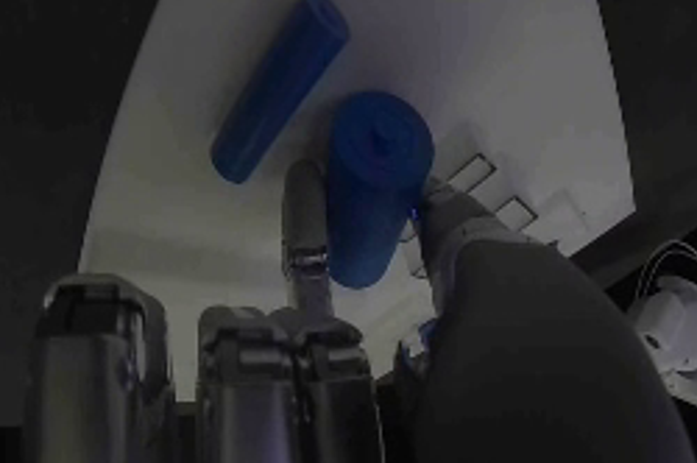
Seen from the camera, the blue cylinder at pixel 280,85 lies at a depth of 8.7 cm.
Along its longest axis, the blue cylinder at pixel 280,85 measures 5.0 cm.
